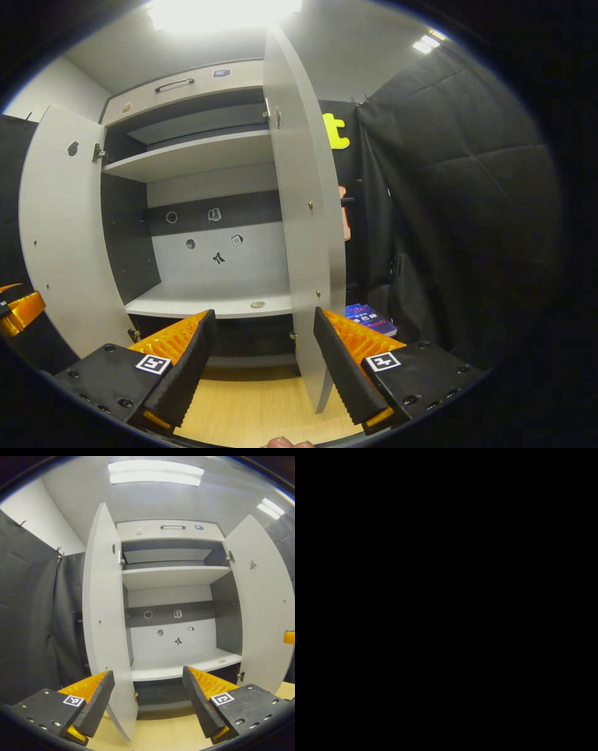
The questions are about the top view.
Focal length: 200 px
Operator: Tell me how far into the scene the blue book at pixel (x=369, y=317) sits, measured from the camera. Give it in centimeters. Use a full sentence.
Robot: From the viewpoint of this photo, the blue book at pixel (x=369, y=317) is 64.7 cm away.
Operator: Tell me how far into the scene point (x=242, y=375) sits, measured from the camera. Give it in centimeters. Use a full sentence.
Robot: From the viewpoint of this photo, point (x=242, y=375) is 53.9 cm away.
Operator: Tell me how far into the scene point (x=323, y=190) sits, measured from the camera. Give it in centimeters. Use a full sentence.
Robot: From the viewpoint of this photo, point (x=323, y=190) is 15.3 cm away.
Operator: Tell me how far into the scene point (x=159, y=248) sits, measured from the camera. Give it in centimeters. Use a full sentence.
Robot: From the viewpoint of this photo, point (x=159, y=248) is 59.0 cm away.
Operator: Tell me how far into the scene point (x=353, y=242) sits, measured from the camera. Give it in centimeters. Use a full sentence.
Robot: From the viewpoint of this photo, point (x=353, y=242) is 104.2 cm away.
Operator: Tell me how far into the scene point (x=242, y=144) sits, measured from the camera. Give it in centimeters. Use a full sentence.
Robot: From the viewpoint of this photo, point (x=242, y=144) is 41.4 cm away.
